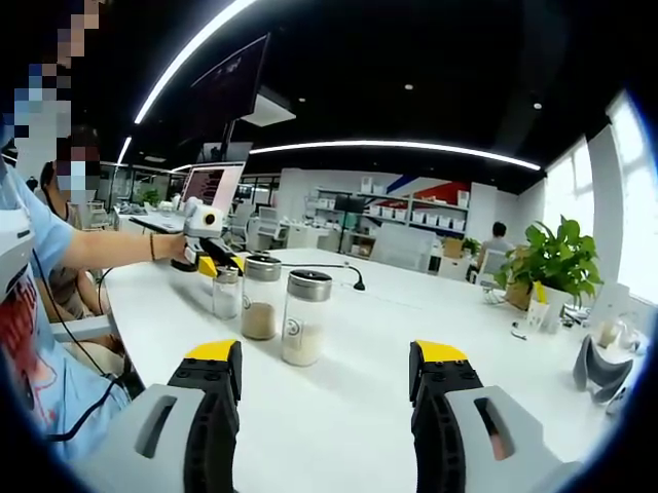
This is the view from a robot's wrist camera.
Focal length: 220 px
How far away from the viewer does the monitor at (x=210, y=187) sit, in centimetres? 75
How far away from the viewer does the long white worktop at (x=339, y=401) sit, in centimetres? 20
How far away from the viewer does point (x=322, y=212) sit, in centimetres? 559
